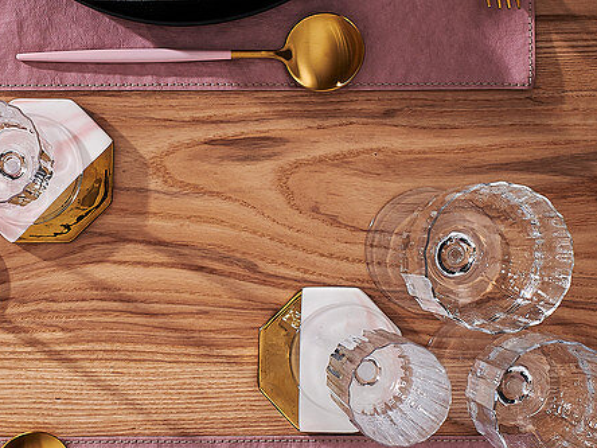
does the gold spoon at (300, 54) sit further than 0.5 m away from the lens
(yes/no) Yes
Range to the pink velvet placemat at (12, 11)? About 0.816 m
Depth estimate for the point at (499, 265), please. About 0.805 m
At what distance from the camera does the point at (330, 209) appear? About 0.823 m
